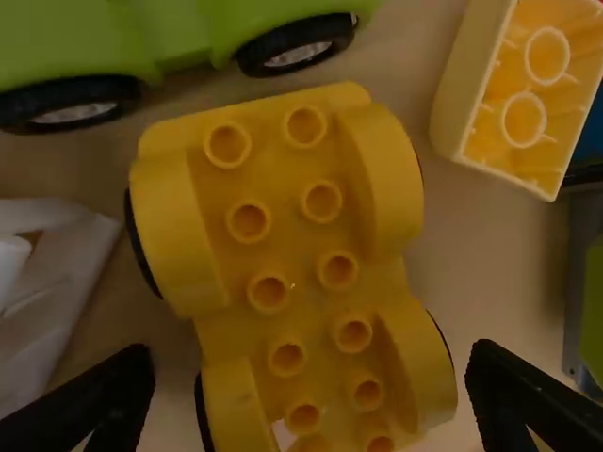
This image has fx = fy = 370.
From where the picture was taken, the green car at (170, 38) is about 7.0 cm away.
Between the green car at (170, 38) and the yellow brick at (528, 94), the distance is 8.5 cm.
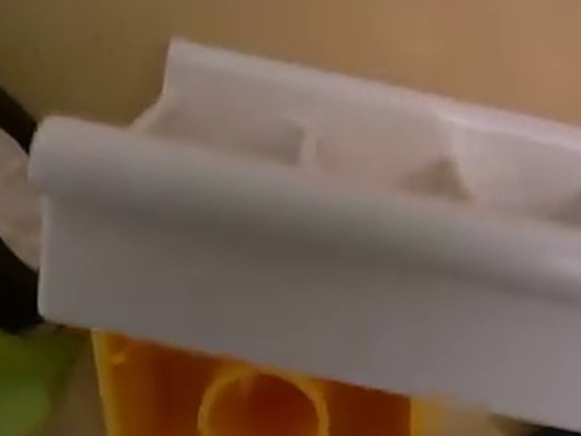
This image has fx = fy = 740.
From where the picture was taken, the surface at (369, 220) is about 5.2 cm away.
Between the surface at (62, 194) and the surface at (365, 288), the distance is 2.3 cm.
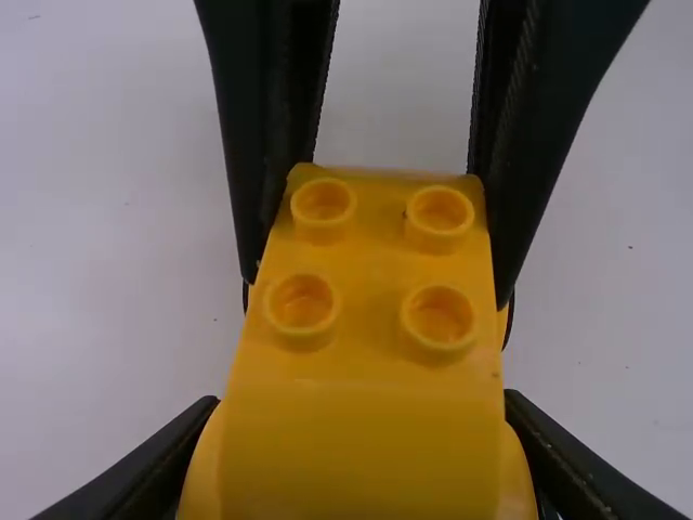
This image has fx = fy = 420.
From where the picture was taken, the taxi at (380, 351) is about 5.4 cm away.
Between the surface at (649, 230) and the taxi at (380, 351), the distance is 12.4 cm.
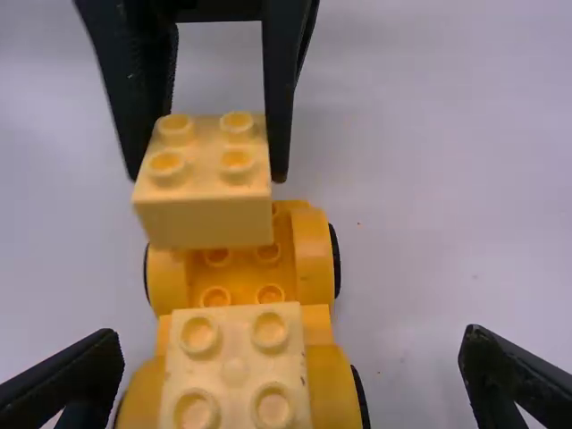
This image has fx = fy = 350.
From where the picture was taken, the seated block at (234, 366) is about 7.5 cm away.
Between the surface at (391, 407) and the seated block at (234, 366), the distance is 5.8 cm.
